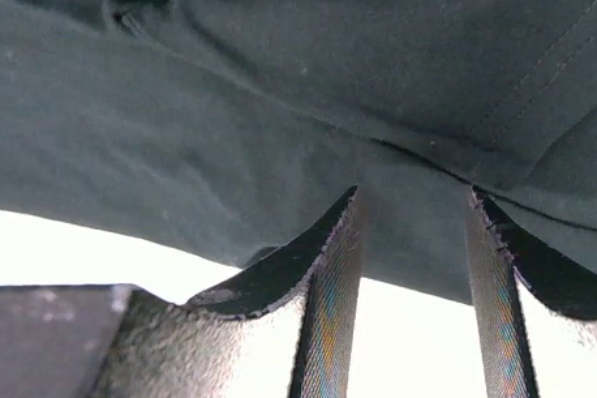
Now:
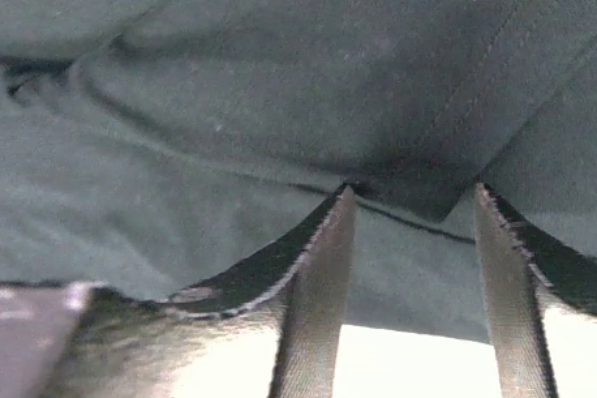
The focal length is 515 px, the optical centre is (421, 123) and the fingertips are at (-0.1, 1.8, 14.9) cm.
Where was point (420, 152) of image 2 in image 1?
[499, 115]
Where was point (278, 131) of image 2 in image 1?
[361, 80]
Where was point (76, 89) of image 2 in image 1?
[175, 20]
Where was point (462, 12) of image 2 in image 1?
out of view
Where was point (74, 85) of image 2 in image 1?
[174, 17]
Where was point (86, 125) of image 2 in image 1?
[180, 57]
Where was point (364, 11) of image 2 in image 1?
out of view
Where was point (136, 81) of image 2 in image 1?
[233, 16]
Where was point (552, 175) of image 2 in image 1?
out of view
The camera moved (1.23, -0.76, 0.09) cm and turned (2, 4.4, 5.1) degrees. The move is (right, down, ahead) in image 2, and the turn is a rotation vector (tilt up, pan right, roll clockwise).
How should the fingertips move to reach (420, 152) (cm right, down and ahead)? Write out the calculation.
Same point in image 1: (499, 115)
Lens distortion: small
Without the rotation = (499, 115) rotated by (-2, -4.4, -5.1) degrees = (459, 128)
Disparity in x = 459 − 420 = 39 px
Pixels from centre = 459 − 421 = 38 px
Depth = (focal length × move right − pixels from centre × move ahead) ÷ disparity = (515 × 1.23 − 38 × 0.09) ÷ 39 = (633.45 − 3.42) ÷ 39 = 630.03 ÷ 39 = 16.2 cm
Right of the camera = (x − centre x) × depth ÷ focal length = (420 − 421) × 16.2 ÷ 515 = 0.0 cm
Down from the camera = (y − centre y) × depth ÷ focal length = (152 − 123) × 16.2 ÷ 515 = 0.9 cm
Offset = (right, down, depth) − fingertips = (0.0, 0.9, 16.2) − (-0.1, 1.8, 14.9) = (0.1, -0.9, 1.3) cm
Is that point where the fingertips would close? maybe
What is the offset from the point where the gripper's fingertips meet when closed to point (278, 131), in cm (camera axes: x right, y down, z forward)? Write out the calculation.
Same point in image 1: (361, 80)
Lens distortion: small
Without the rotation = (361, 80) rotated by (-2, -4.4, -5.1) degrees = (318, 105)
Disparity in x = 318 − 278 = 40 px
Pixels from centre = 318 − 421 = -103 px
Depth = (focal length × move right − pixels from centre × move ahead) ÷ disparity = (515 × 1.23 − (-103) × 0.09) ÷ 40 = (633.45 − (-9.27)) ÷ 40 = 642.72 ÷ 40 = 16.1 cm
Right of the camera = (x − centre x) × depth ÷ focal length = (278 − 421) × 16.1 ÷ 515 = -4.5 cm
Down from the camera = (y − centre y) × depth ÷ focal length = (131 − 123) × 16.1 ÷ 515 = 0.3 cm
Offset = (right, down, depth) − fingertips = (-4.5, 0.3, 16.1) − (-0.1, 1.8, 14.9) = (-4.4, -1.5, 1.2) cm
Is that point where the fingertips would close? no
